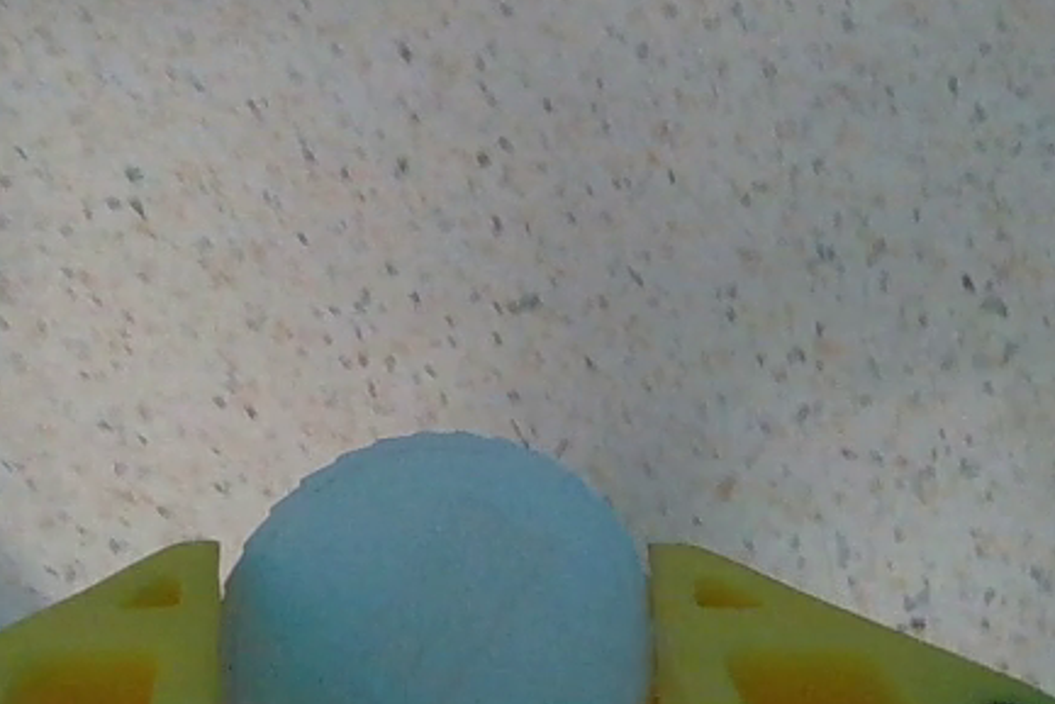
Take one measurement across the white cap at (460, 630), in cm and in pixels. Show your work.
Actual span ≈ 3.4 cm
Opposite edges: (222, 630), (649, 630)
Span in the image = 649 - 222 = 427 px
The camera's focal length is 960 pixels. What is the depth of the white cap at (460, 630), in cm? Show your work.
Depth = focal length * actual span / span in the image = 960 * 3.4 / 427 = 7.6 cm
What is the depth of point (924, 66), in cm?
22.4
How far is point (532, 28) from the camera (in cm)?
24.4
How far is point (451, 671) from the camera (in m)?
0.07
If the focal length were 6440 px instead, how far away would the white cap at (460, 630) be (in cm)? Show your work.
Depth = focal length * actual span / span in the image = 6440 * 3.4 / 427 = 51.3 cm
